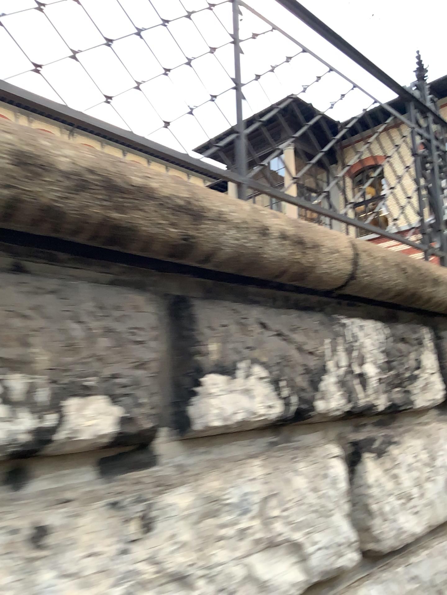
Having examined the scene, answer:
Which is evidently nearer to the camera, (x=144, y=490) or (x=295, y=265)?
(x=144, y=490)

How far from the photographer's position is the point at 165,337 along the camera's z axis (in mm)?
1170

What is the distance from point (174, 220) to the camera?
3.50 ft

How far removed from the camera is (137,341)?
109 cm

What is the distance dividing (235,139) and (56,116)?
0.63m

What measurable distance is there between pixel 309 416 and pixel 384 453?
0.44 meters

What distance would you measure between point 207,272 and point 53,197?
0.57m

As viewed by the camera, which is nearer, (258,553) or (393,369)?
(258,553)

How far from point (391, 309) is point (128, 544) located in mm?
1498

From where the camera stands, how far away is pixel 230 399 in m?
1.25

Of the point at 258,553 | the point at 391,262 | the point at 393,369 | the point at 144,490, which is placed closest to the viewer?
the point at 144,490

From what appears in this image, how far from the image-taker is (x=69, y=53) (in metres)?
1.19

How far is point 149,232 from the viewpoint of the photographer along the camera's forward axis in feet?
3.42

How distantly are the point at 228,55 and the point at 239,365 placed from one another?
3.46 feet

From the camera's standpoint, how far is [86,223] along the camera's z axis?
95cm

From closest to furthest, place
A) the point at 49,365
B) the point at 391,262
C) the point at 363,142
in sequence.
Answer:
the point at 49,365 → the point at 391,262 → the point at 363,142

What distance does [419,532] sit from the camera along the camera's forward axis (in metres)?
1.77

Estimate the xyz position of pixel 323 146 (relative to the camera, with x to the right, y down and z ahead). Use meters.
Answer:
(0.41, -0.59, 2.01)

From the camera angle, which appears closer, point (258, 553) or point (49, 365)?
point (49, 365)

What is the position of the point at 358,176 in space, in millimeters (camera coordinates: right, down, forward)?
(600, -506, 2188)

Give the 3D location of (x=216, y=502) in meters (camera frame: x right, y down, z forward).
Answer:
(-0.01, 0.49, 1.15)

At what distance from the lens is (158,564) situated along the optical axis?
101 centimetres

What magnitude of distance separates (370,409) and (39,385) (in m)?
1.28
